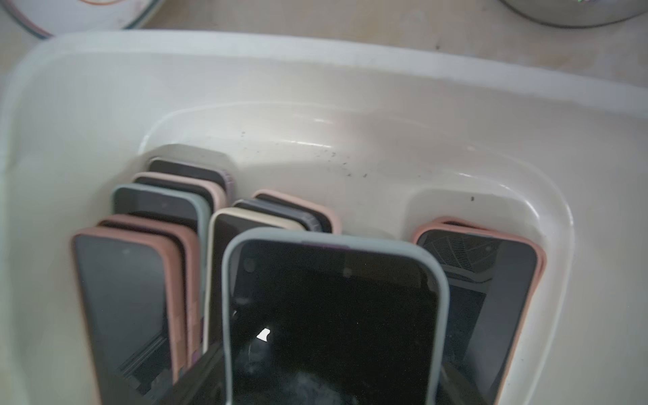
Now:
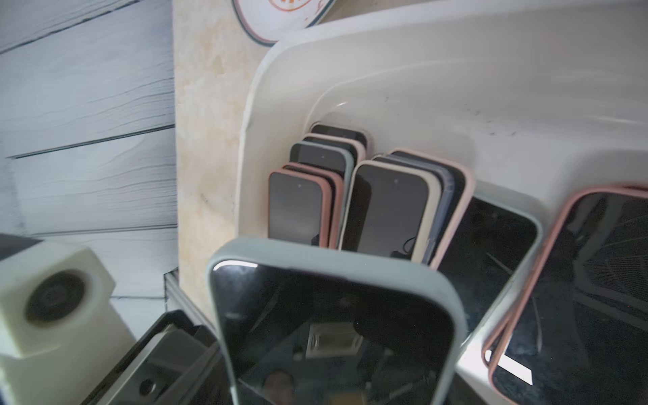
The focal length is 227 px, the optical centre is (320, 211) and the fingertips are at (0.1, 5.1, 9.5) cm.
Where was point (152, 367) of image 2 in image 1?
out of view
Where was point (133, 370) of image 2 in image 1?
out of view
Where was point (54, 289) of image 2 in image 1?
out of view
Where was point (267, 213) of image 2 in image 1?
[79, 295]
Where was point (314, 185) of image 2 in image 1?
[147, 249]
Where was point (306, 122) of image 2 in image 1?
[138, 156]
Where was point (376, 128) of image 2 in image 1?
[235, 166]
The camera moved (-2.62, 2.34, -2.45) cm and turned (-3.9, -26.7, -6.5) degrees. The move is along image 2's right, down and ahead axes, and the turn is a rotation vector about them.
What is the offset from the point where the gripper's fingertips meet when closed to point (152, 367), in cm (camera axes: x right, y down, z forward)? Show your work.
In image 1: out of view, so can't triangulate
Estimated depth: about 11.0 cm
Right of the camera: about -8.2 cm
Down from the camera: about 7.1 cm
Offset = (right, down, depth) - fingertips = (-8.2, 7.1, 11.0) - (0.1, 5.1, 9.5) = (-8.3, 2.0, 1.5) cm
Between the fingers? no
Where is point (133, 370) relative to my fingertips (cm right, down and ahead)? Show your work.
In image 1: out of view, so can't triangulate
Estimated depth: about 10.7 cm
Right of the camera: about -8.8 cm
Down from the camera: about 7.0 cm
Offset = (right, down, depth) - fingertips = (-8.8, 7.0, 10.7) - (0.1, 5.1, 9.5) = (-8.9, 1.9, 1.2) cm
Between the fingers? no
